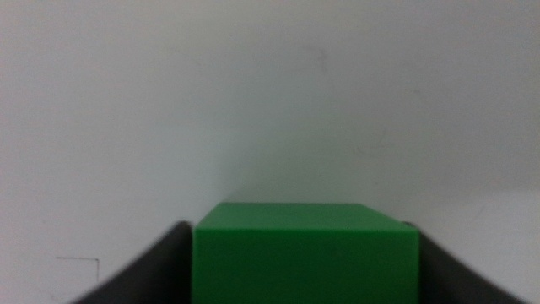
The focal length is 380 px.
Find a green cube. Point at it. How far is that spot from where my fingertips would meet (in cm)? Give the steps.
Where the fingertips would meet: at (287, 256), depth ≈ 11.9 cm
Green cube: at (282, 253), depth ≈ 9.0 cm
Ahead = object depth - fingertip depth = 9.0 - 11.9 = -2.9 cm
Right of the fingertips ≈ -0.3 cm
Down from the fingertips ≈ -0.9 cm
Distance = sqrt(ahead^2 + right^2 + down^2) = sqrt((-2.9)^2 + (-0.3)^2 + (-0.9)^2) = 3.1 cm
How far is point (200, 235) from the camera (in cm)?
8.9
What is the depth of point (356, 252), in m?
0.091
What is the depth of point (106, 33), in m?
0.135
